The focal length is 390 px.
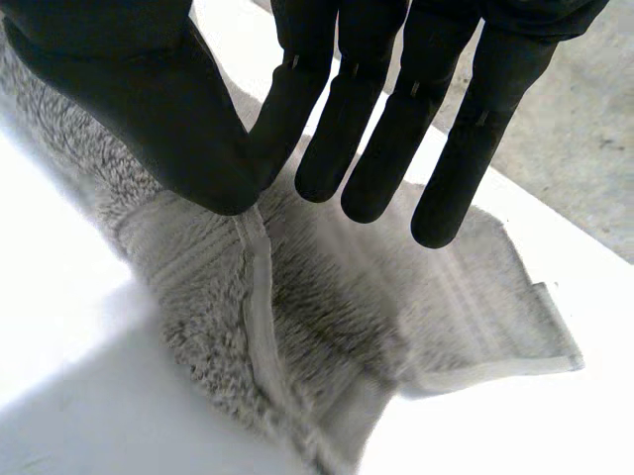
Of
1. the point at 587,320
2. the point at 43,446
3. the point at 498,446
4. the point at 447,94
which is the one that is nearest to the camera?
the point at 43,446

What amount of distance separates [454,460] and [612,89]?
49.3cm

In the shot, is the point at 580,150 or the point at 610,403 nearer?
the point at 610,403

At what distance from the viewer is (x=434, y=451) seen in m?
0.27

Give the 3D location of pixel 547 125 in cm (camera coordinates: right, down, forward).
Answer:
(32.3, -15.1, 53.5)

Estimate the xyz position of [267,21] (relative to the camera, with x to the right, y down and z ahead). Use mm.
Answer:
(-67, -312, 568)

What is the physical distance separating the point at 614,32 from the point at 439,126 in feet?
0.76

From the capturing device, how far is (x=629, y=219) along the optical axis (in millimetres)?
522

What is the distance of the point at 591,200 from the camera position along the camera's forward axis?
53.7 cm

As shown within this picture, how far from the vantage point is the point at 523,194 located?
21.98 inches

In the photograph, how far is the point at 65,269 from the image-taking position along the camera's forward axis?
0.24m

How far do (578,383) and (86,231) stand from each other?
17.37 inches

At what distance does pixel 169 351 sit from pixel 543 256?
44.0 cm

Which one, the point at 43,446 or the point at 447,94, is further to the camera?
the point at 447,94

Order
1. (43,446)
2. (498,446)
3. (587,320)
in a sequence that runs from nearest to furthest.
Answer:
(43,446) < (498,446) < (587,320)

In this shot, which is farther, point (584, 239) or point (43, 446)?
point (584, 239)

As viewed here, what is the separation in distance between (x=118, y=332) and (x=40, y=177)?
5.11 inches

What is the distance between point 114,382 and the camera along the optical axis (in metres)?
0.22

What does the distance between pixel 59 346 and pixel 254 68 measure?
371 millimetres

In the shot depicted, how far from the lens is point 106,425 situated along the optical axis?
8.14 inches

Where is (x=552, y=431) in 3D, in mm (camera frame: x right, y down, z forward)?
(200, 166, 324)

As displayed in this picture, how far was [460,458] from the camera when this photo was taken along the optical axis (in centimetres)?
27.9

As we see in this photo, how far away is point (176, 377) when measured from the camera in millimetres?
233
